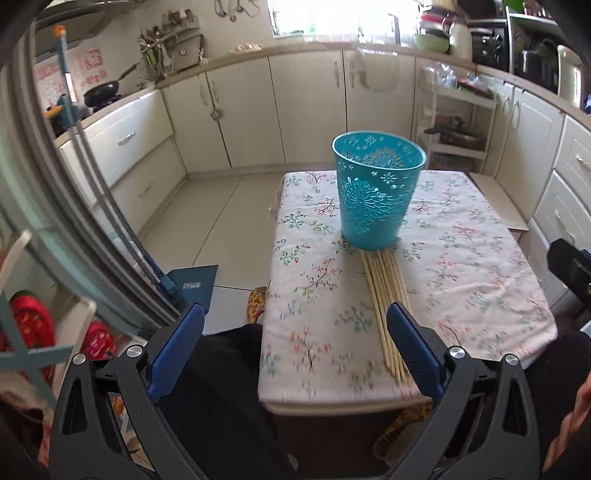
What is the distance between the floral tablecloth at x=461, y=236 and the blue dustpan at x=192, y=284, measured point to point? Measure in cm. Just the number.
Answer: 92.8
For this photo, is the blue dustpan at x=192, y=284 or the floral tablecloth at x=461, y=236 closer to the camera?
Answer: floral tablecloth
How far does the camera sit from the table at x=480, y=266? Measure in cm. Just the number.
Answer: 29.7
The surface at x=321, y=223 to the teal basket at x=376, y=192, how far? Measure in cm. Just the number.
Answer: 15.9
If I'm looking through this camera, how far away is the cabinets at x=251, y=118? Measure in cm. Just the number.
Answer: 113.2
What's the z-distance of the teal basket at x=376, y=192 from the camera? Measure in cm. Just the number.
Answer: 27.0
